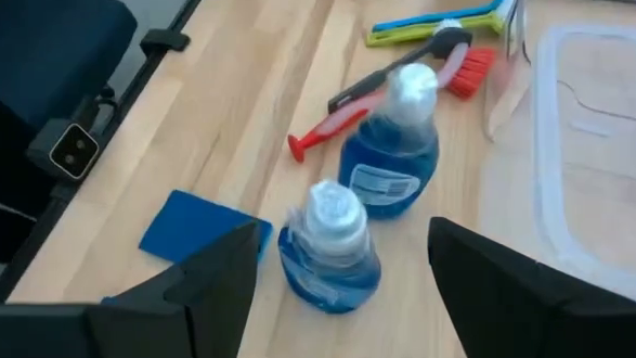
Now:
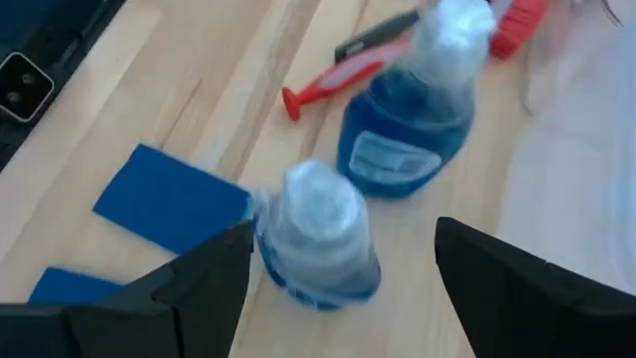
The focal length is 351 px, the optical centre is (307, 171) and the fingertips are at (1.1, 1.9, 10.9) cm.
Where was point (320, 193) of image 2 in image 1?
[334, 195]
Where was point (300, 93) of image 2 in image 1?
[303, 139]
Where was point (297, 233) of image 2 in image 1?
[321, 225]
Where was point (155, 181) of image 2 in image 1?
[189, 219]
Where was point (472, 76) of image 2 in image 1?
[431, 117]
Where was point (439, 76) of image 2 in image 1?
[407, 119]
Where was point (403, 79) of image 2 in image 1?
[382, 122]
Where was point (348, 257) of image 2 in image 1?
[356, 243]
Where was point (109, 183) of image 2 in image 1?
[151, 224]
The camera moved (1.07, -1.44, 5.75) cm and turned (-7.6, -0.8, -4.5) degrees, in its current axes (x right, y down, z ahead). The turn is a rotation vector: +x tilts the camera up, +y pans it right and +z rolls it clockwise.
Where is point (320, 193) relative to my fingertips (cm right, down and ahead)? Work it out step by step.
In image 1: (334, 195)
Lens distortion: small
Corrected for the turn = (334, 195) rotated by (7.6, 0.8, 4.5) degrees = (339, 151)
Parallax in y = 151 − 193 = -42 px
Pixels from centre = 151 − 171 = -20 px
Depth = (focal length × move down − pixels from centre × move ahead) ÷ parallax = (351 × (-1.44) − (-20) × 5.75) ÷ (-42) = (-505.44 − (-115)) ÷ (-42) = -390.44 ÷ (-42) = 9.3 cm
Right of the camera = (x − centre x) × depth ÷ focal length = (320 − 307) × 9.3 ÷ 351 = 0.3 cm
Down from the camera = (y − centre y) × depth ÷ focal length = (193 − 171) × 9.3 ÷ 351 = 0.6 cm
Offset = (right, down, depth) − fingertips = (0.3, 0.6, 9.3) − (1.1, 1.9, 10.9) = (-0.8, -1.3, -1.6) cm
Between the fingers? maybe
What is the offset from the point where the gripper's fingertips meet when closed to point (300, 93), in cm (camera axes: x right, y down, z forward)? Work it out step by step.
In image 1: (303, 139)
Lens distortion: small
Corrected for the turn = (303, 139) rotated by (7.6, 0.8, 4.5) degrees = (312, 91)
Parallax in x = 312 − 300 = 12 px
Pixels from centre = 312 − 307 = 5 px
Depth = (focal length × move right − pixels from centre × move ahead) ÷ parallax = (351 × 1.07 − 5 × 5.75) ÷ 12 = (375.57 − 28.75) ÷ 12 = 346.82 ÷ 12 = 28.9 cm
Right of the camera = (x − centre x) × depth ÷ focal length = (300 − 307) × 28.9 ÷ 351 = -0.6 cm
Down from the camera = (y − centre y) × depth ÷ focal length = (93 − 171) × 28.9 ÷ 351 = -6.4 cm
Offset = (right, down, depth) − fingertips = (-0.6, -6.4, 28.9) − (1.1, 1.9, 10.9) = (-1.7, -8.3, 18.0) cm
Between the fingers? no
